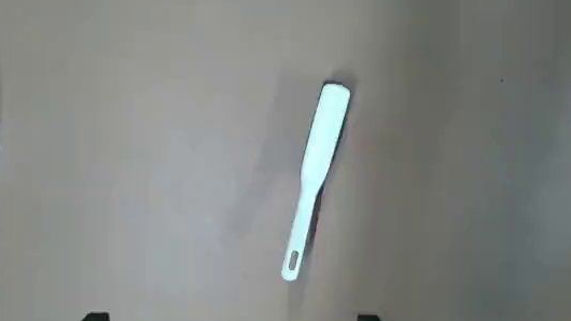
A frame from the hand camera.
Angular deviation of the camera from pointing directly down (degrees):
6 degrees
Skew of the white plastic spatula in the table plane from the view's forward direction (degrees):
13 degrees
